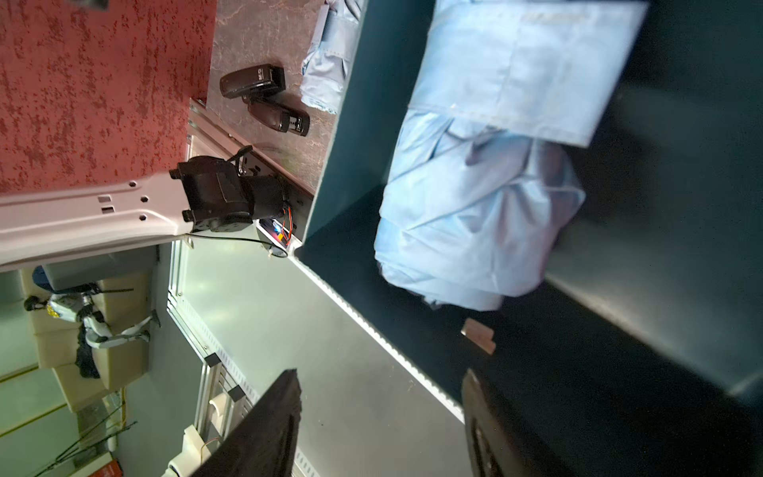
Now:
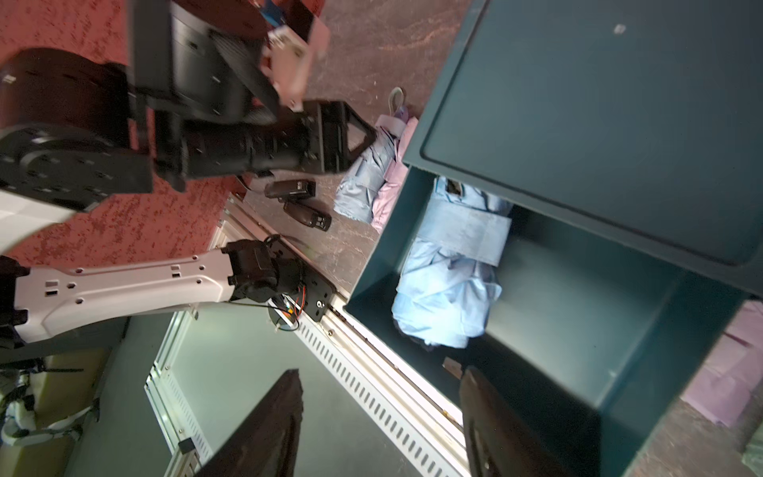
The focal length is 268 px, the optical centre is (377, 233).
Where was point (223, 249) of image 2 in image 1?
[173, 174]
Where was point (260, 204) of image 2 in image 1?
[225, 109]
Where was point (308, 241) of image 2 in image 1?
[287, 151]
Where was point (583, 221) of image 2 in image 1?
out of view
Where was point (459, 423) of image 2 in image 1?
hidden
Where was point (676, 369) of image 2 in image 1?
out of view
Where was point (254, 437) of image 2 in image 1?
on the gripper
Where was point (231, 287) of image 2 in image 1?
[189, 225]
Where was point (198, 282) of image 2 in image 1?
[141, 218]
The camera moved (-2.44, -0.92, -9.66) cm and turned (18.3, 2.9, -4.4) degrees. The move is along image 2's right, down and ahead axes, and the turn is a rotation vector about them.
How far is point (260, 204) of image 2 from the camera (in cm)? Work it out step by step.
In image 1: (225, 109)
Lens distortion: small, but non-square pixels can throw off triangulation
Depth ≈ 62.5 cm
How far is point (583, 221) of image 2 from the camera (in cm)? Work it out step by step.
In image 1: out of view, so can't triangulate
Depth ≈ 13.9 cm
